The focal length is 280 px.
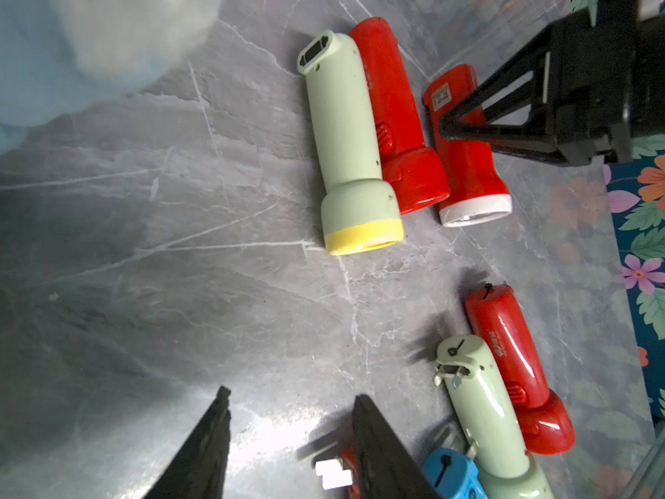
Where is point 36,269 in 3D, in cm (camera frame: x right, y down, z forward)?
(-12.0, 0.7, 9.8)

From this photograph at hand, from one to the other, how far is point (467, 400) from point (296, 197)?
17.7cm

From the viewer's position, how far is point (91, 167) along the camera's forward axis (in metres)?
0.113

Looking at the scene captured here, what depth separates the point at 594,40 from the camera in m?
0.163

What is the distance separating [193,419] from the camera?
0.126 metres

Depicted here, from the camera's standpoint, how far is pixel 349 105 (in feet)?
0.528

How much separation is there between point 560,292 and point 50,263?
46.9cm

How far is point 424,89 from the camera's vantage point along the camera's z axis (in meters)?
0.265

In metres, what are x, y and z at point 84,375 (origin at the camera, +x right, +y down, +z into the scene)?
(-0.104, 0.049, 0.103)

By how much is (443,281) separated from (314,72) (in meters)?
0.179

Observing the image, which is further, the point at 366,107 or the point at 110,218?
the point at 366,107

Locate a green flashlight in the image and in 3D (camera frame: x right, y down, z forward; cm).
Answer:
(481,397), at (9.9, 9.5, 20.5)

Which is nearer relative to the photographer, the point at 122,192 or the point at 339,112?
the point at 122,192

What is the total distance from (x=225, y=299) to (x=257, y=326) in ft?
0.074

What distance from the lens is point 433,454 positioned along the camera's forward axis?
0.692 feet

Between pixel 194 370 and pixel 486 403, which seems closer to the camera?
pixel 194 370

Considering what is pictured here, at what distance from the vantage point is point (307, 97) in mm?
188

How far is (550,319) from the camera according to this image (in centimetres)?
34.7
